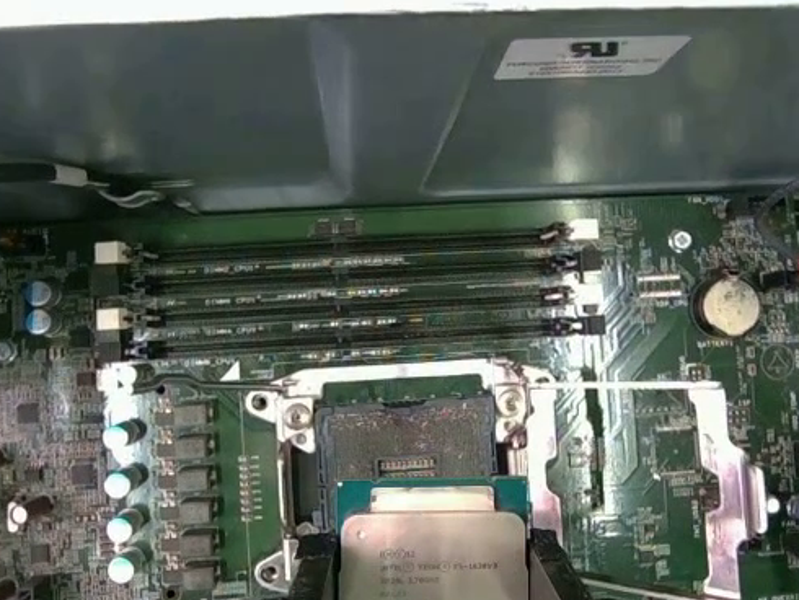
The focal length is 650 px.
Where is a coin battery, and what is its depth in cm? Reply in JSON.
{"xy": [724, 304], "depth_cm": 21.8}
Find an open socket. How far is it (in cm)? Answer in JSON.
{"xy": [406, 432], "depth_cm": 21.2}
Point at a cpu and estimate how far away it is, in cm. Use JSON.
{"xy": [436, 574], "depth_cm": 14.6}
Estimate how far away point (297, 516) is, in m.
0.211
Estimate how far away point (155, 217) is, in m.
0.212
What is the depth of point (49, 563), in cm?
20.6
